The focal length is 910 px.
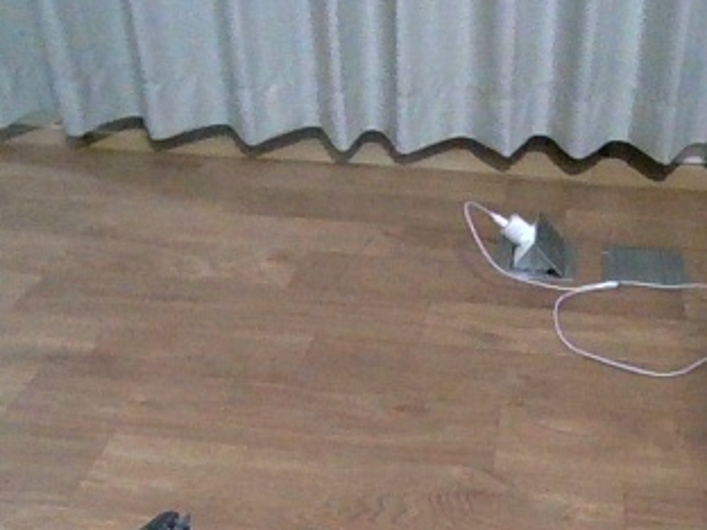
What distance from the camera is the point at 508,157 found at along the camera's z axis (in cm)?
179.3

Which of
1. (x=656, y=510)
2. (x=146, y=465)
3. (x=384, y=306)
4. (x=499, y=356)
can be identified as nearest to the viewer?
(x=656, y=510)

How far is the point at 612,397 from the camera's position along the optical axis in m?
1.071

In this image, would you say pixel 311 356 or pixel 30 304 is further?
pixel 30 304

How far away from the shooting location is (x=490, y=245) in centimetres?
147.5

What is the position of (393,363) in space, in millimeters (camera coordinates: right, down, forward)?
(51, 127, 1159)

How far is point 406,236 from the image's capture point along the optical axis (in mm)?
1510

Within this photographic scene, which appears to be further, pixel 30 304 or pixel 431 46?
pixel 431 46

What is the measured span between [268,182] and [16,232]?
1.448 feet

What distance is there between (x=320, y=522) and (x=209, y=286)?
54.7 cm

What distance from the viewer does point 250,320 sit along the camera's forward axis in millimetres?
1269

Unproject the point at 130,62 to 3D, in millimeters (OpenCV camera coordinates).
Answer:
(-407, -370, 1793)

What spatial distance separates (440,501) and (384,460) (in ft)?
0.294

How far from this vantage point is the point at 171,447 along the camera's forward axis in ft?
3.350

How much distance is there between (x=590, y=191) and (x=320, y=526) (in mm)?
1001

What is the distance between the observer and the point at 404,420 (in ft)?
3.429

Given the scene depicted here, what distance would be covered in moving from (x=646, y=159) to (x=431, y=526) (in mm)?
1125

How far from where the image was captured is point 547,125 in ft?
5.665

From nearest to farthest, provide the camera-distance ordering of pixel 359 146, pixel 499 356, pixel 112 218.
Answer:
pixel 499 356 → pixel 112 218 → pixel 359 146

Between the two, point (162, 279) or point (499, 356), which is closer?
point (499, 356)

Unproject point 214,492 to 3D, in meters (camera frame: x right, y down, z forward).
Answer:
(-0.144, 0.237, 0.946)

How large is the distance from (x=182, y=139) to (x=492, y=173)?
62.4cm

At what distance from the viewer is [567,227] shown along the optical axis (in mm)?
1538
